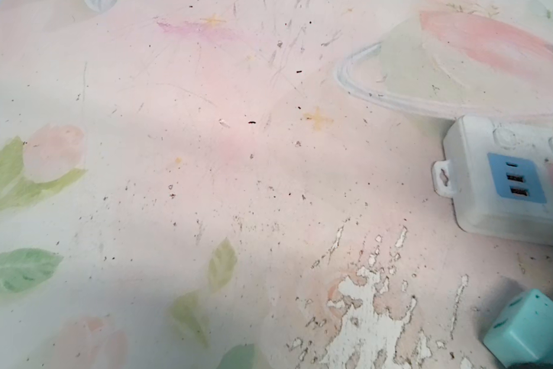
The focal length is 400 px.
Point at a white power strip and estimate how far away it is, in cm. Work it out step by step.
Location: (513, 172)
Endpoints: (522, 240), (541, 127)
Size in the image = sqrt((541 - 522)**2 + (240 - 127)**2) = 115 px
Actual size ~ 8.3 cm
Distance from the camera = focal length * actual size / size in the image = 400 * 8.3 / 115 = 28.9 cm
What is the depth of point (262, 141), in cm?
30.0
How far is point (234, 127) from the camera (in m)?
0.304
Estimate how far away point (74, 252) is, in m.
0.239
